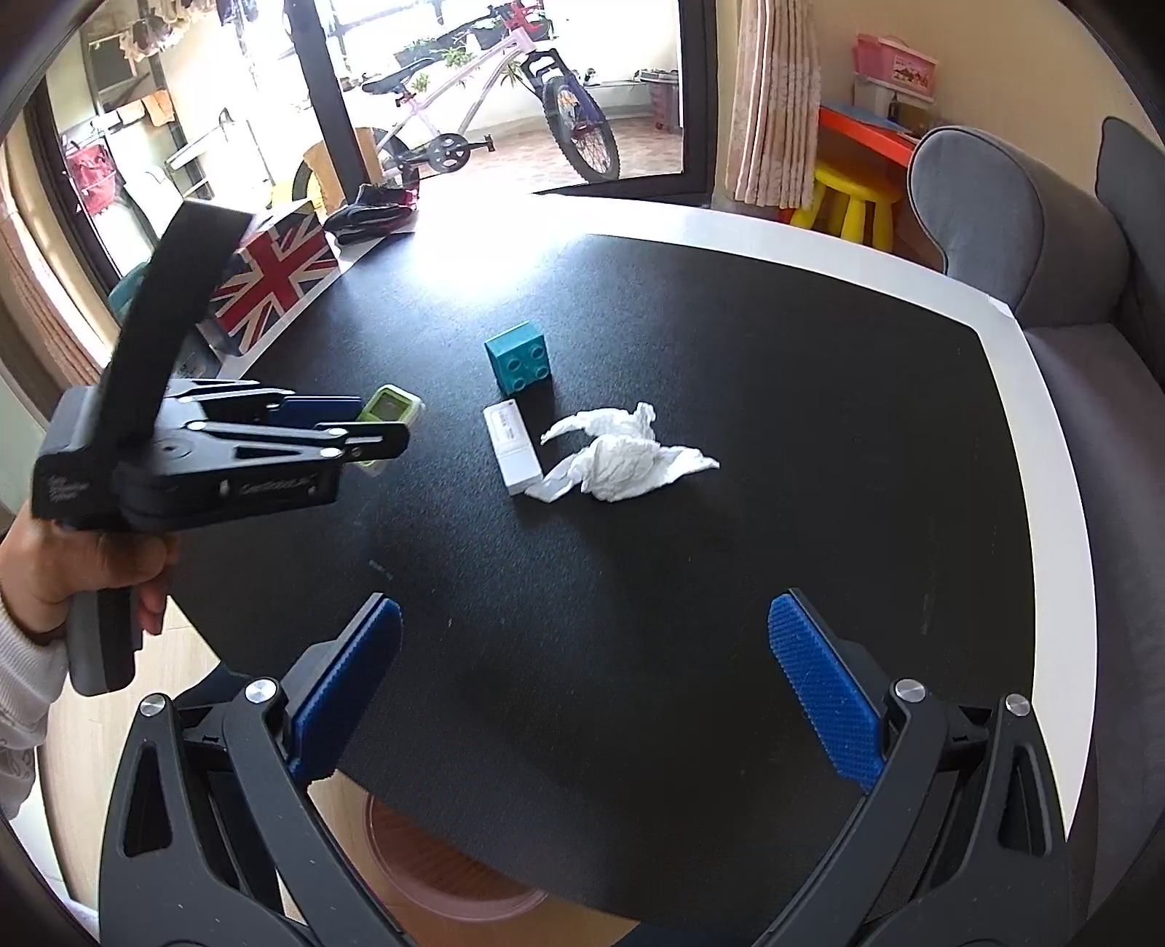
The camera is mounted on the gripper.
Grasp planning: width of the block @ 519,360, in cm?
Approximately 3.3 centimetres.
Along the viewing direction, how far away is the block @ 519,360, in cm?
The block @ 519,360 sits about 25.1 centimetres away.
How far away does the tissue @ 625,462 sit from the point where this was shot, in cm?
Roughly 20.3 centimetres from the viewpoint.
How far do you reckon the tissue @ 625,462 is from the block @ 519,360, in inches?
I'd say 3.7 inches.
